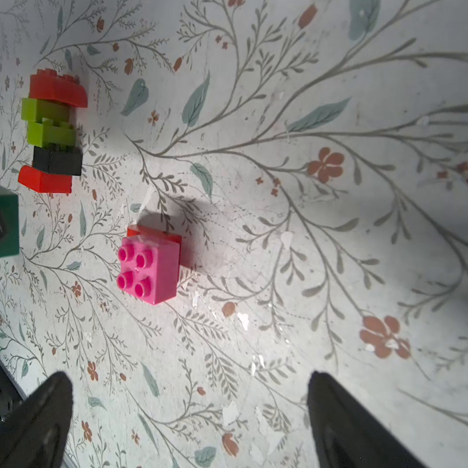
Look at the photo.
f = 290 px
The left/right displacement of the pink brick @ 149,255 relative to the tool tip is 1.0 inches to the left.
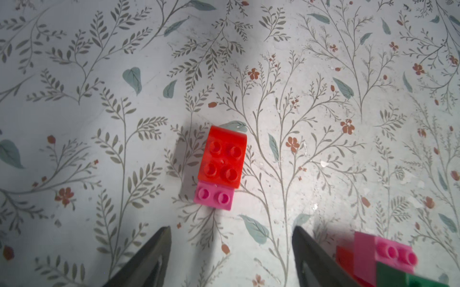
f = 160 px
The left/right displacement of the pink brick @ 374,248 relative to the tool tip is 4.4 inches to the right.
